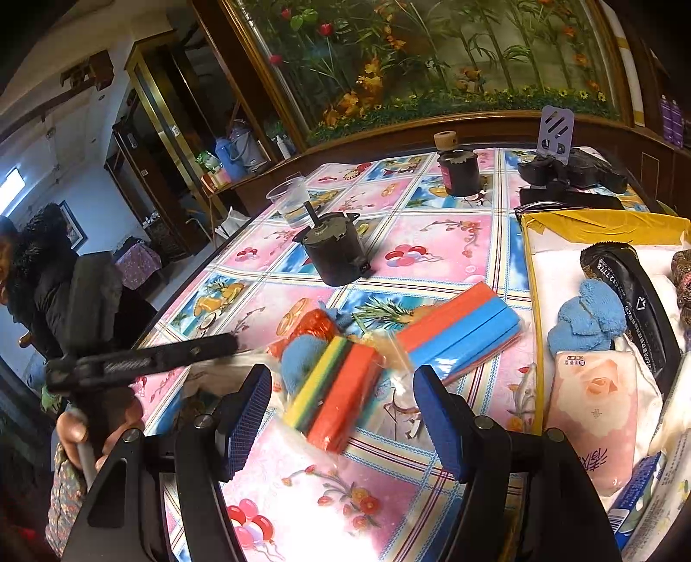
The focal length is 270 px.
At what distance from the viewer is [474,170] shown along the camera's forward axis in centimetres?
30.5

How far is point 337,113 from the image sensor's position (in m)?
1.196

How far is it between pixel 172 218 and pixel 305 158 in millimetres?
2733

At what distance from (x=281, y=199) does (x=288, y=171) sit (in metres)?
1.248

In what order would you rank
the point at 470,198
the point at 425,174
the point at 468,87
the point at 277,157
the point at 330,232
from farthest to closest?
the point at 277,157 → the point at 468,87 → the point at 425,174 → the point at 470,198 → the point at 330,232

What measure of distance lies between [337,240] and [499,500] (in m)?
0.239

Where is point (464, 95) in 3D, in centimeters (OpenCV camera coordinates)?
(56.2, -92.2, 84.4)

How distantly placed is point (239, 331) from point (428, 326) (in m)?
0.223

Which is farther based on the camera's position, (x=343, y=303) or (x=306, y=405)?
(x=343, y=303)

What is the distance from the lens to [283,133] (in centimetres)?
139.8

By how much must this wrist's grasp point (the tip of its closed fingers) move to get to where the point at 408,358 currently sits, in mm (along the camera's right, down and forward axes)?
(45, 4, 45)

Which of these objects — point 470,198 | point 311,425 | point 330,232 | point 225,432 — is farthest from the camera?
point 470,198

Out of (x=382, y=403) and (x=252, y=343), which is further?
(x=252, y=343)

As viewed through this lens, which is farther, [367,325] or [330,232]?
[330,232]

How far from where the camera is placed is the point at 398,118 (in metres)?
1.073

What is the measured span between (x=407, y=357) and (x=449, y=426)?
10.3cm

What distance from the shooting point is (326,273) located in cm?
28.0

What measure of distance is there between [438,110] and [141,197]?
440.7 cm

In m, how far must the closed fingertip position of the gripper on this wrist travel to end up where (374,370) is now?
0.060

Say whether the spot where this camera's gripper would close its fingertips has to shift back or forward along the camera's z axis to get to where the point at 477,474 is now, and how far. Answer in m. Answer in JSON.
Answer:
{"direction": "back", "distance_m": 0.078}

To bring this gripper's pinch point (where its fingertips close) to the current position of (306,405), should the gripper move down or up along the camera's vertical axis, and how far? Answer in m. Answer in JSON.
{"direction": "down", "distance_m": 0.033}

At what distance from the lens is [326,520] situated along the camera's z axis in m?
0.122

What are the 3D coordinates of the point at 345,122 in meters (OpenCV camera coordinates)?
(0.024, -0.953, 1.215)

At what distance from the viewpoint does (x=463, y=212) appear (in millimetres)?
304

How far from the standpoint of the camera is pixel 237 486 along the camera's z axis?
0.157m

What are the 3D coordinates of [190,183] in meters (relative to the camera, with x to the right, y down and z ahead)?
(-1.416, -1.086, 2.033)

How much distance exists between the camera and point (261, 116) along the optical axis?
4.472 ft
